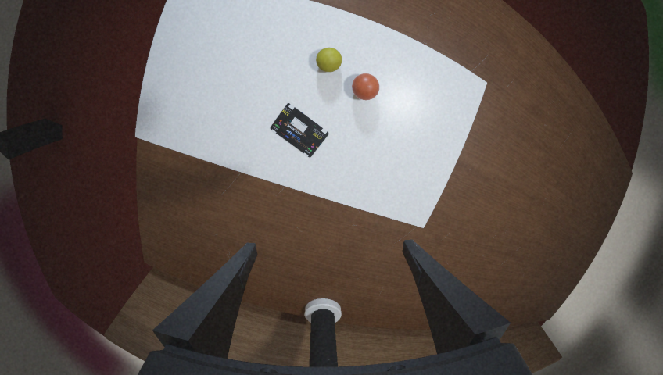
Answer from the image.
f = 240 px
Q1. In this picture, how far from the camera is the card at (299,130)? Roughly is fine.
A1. ~15 inches

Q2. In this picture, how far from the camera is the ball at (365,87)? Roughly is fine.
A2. ~13 inches

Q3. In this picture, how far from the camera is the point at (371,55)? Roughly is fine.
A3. ~13 inches

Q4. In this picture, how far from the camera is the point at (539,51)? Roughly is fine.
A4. ~13 inches

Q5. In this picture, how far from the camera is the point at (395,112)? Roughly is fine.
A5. ~15 inches

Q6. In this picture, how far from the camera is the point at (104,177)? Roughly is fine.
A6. ~52 inches

